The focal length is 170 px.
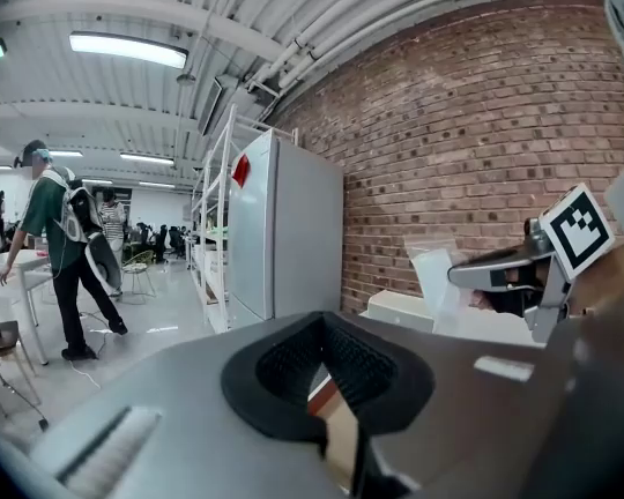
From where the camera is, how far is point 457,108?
0.535m

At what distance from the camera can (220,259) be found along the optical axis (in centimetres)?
108.0

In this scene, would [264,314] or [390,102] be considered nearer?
[264,314]

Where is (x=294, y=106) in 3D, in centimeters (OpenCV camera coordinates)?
(-21.8, -156.8, 155.0)

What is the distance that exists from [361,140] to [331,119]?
40.8 centimetres

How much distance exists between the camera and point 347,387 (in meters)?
0.085

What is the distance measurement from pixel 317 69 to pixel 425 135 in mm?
1487

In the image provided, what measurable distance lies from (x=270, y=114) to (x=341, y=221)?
2.016 metres

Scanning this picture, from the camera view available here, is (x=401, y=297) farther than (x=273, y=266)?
No

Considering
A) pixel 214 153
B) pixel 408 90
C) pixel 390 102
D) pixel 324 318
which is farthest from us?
pixel 214 153

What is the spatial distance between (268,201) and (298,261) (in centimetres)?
31.4

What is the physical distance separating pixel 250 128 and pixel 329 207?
920mm

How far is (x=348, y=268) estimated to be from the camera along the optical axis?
3.725ft

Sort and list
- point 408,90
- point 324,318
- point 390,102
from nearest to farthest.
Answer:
1. point 324,318
2. point 408,90
3. point 390,102

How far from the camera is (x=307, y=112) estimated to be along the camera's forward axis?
1.377m

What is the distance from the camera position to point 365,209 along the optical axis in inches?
39.96

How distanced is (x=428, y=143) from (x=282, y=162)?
751 millimetres

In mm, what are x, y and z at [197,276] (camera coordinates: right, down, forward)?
(-2024, 515, 2805)

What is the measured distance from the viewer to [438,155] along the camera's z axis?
663 millimetres

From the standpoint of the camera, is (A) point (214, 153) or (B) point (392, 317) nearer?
(B) point (392, 317)

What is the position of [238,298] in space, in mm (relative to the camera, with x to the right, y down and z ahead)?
(-407, 278, 933)

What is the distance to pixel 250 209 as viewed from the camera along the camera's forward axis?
777 millimetres

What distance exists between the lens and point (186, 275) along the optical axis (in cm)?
347.8
